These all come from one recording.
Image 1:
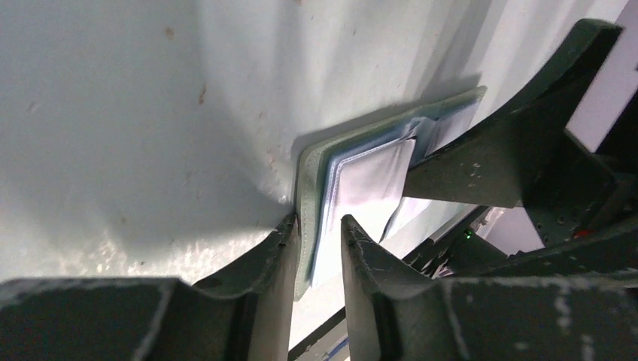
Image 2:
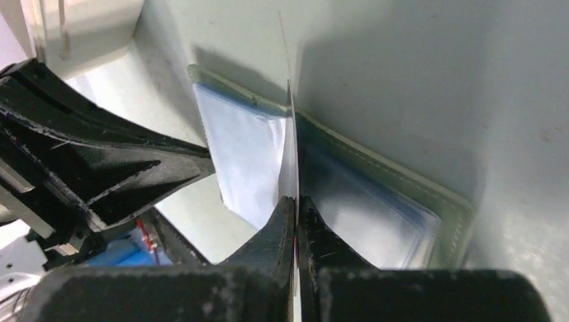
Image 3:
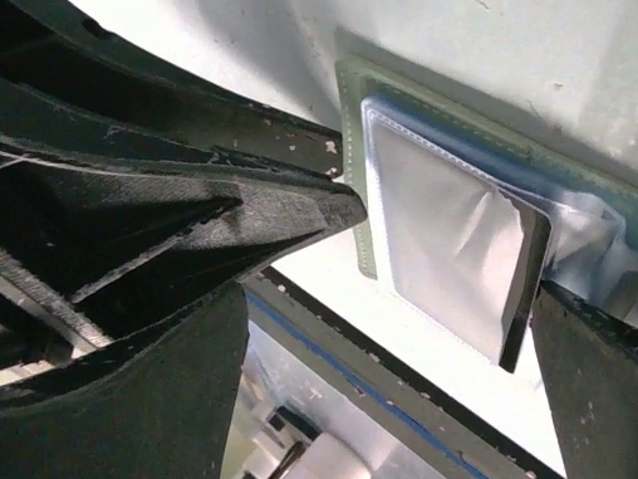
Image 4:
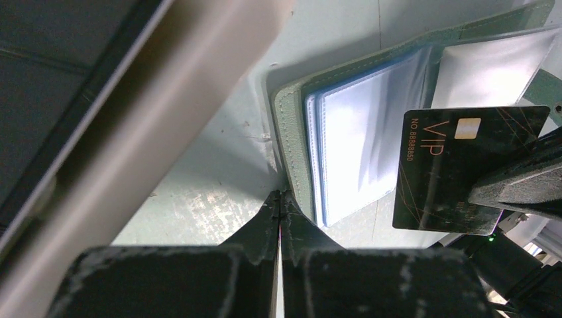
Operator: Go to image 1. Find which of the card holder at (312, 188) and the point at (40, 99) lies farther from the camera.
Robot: The card holder at (312, 188).
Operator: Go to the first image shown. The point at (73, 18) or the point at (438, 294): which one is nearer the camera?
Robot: The point at (438, 294).
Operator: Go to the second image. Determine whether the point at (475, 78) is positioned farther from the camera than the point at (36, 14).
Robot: No.
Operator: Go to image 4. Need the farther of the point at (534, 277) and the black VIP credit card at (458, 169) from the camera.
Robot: The point at (534, 277).
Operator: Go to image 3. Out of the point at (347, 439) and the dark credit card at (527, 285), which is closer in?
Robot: The dark credit card at (527, 285).
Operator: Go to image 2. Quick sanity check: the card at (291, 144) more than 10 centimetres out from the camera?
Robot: Yes.
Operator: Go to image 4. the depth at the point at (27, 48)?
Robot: 7.2 centimetres.
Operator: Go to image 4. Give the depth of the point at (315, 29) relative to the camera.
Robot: 10.7 centimetres.
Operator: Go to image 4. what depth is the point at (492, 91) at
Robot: 15.5 centimetres.
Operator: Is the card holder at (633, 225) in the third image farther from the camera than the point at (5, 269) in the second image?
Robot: No.
